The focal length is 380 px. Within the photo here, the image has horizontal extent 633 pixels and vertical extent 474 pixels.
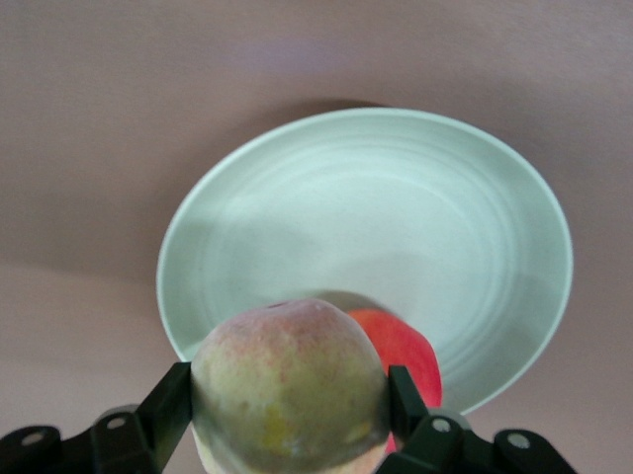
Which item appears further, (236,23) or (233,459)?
(236,23)

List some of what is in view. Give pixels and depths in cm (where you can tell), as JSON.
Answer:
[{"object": "small round red apple", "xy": [404, 362]}, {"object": "pink blush", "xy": [288, 390], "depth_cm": 12.7}]

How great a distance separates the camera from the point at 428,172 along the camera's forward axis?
0.198 m

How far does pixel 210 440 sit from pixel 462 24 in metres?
0.200

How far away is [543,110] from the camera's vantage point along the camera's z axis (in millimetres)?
189

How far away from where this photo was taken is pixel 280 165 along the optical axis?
19.3cm

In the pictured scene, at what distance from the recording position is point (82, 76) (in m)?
0.177

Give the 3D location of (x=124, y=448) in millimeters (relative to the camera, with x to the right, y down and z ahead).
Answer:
(-51, 55, 98)

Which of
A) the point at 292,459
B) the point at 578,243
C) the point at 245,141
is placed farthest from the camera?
the point at 578,243

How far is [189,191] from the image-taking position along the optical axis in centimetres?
20.6

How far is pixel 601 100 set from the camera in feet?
0.615

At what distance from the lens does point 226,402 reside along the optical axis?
13.1cm

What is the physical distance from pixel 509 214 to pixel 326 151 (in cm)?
10.5

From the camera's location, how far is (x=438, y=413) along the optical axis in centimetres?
11.6

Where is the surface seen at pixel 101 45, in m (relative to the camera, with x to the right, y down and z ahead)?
(-0.098, -0.087, 0.171)

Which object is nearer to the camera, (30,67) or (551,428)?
(30,67)

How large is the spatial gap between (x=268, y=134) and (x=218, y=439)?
119 millimetres

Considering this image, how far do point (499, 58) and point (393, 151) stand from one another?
64 mm
